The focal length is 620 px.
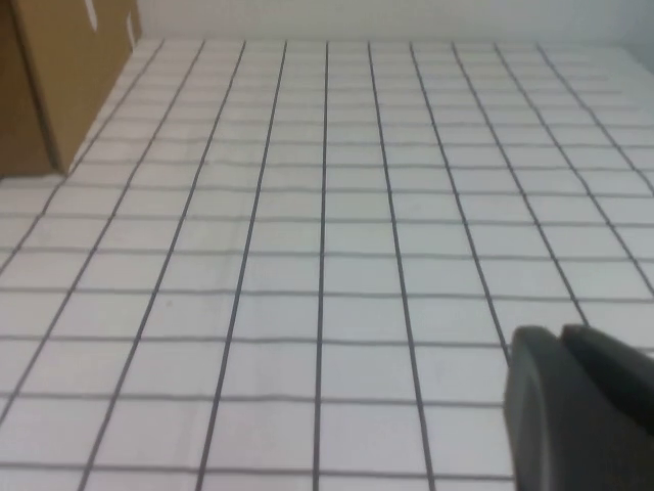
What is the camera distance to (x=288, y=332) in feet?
1.079

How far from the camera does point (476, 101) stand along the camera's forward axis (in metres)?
0.586

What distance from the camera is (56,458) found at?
0.266 metres

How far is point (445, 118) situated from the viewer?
0.557 m

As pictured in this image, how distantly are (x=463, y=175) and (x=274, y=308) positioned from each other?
8.03 inches

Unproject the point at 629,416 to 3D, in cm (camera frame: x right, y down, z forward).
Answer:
(4.2, 2.2, 8.4)

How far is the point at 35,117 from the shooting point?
1.414ft

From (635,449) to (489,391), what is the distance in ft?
0.755

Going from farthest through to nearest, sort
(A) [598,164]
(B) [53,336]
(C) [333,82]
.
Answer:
(C) [333,82], (A) [598,164], (B) [53,336]

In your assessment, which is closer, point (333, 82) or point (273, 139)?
point (273, 139)

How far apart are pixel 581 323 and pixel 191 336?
21.0cm

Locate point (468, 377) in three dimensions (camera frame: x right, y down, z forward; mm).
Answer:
(73, 62, 303)

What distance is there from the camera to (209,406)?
0.289m

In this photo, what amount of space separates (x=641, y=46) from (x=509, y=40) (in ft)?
0.494

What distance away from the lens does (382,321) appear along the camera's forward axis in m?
0.336

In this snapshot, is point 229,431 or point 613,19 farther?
point 613,19

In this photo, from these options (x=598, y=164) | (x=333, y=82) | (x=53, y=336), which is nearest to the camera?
(x=53, y=336)

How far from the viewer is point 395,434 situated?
27.6cm

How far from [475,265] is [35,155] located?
0.321 m

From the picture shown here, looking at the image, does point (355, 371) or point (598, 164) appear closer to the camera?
point (355, 371)

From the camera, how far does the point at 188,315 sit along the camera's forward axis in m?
0.341

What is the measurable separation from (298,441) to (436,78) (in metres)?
0.467

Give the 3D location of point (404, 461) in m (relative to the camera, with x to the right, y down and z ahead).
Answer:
(0.036, 0.089, 0.264)
